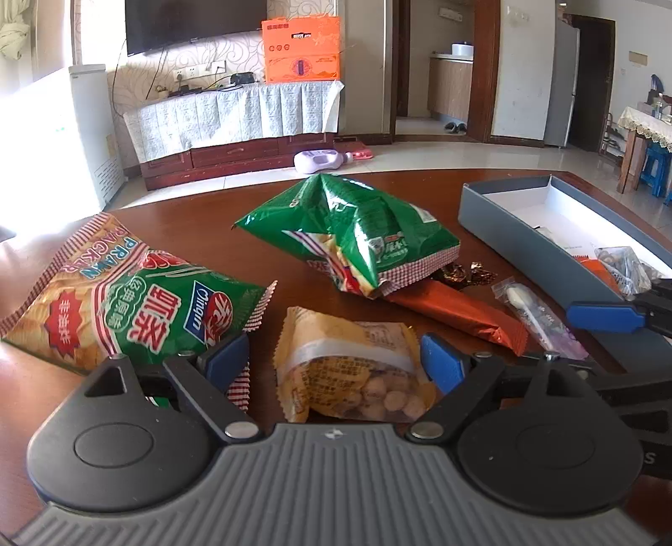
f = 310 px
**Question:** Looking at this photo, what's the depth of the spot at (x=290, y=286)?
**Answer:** 9in

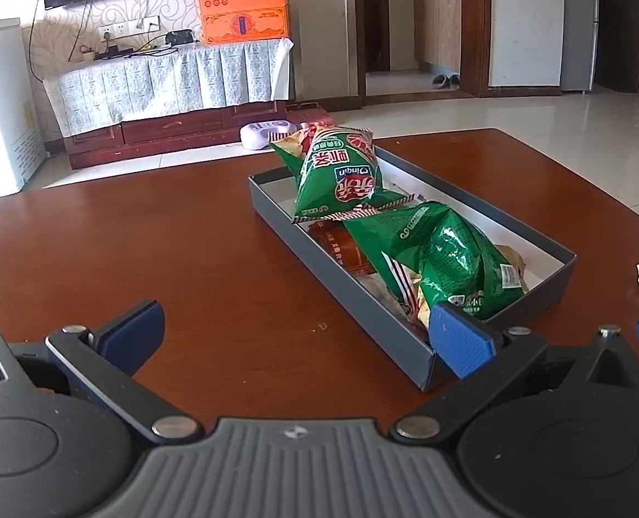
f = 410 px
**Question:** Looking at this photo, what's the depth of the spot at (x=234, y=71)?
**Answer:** 72in

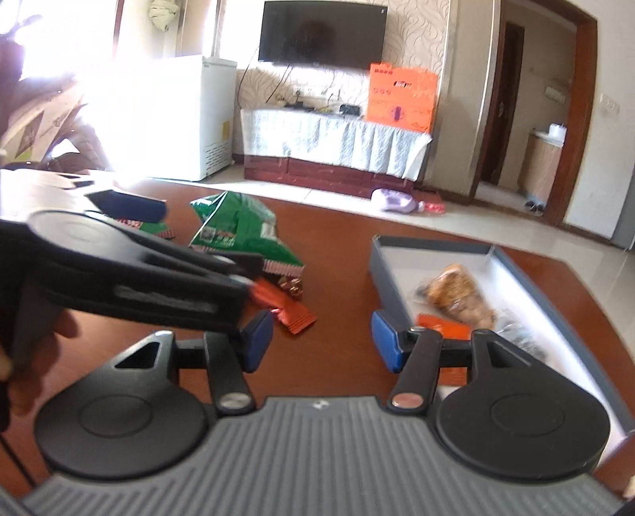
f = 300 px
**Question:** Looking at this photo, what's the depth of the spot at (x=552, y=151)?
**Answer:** 93in

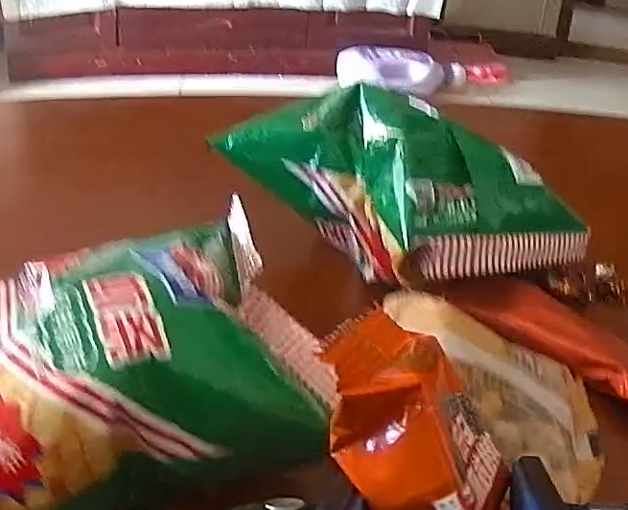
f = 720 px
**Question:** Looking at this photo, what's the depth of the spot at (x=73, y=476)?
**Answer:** 6in

